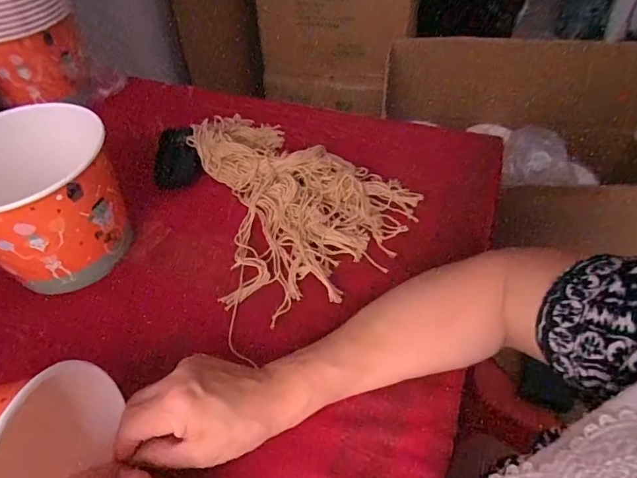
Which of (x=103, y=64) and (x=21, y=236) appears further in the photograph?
(x=103, y=64)

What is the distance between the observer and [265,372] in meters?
0.343

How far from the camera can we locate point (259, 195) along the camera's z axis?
504 millimetres

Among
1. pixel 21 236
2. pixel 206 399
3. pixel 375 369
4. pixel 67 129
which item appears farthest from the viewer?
pixel 67 129

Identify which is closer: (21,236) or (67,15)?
(21,236)

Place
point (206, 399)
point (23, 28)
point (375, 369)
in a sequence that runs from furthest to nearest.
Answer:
point (23, 28)
point (375, 369)
point (206, 399)

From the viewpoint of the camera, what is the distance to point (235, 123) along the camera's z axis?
622mm

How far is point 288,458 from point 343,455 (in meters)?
0.043

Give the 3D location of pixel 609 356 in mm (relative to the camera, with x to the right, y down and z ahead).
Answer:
(174, 70, 274)

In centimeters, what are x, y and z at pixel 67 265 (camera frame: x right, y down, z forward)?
(-24.8, 2.6, 42.1)

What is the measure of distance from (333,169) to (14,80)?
1.602 feet

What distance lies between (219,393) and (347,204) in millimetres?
275

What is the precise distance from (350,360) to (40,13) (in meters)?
0.620

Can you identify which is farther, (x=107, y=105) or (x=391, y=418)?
(x=107, y=105)

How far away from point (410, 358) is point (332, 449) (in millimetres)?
94

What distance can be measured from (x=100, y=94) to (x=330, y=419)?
640 millimetres

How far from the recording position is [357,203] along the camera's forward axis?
51.3 centimetres

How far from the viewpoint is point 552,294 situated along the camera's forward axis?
31.0cm

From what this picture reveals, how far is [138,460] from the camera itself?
0.310m

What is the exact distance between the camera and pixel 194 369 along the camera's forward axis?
315 mm

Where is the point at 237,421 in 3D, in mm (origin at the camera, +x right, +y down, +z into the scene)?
(-57, 128, 306)

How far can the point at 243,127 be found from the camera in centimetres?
61.0

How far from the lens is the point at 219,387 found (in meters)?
0.312
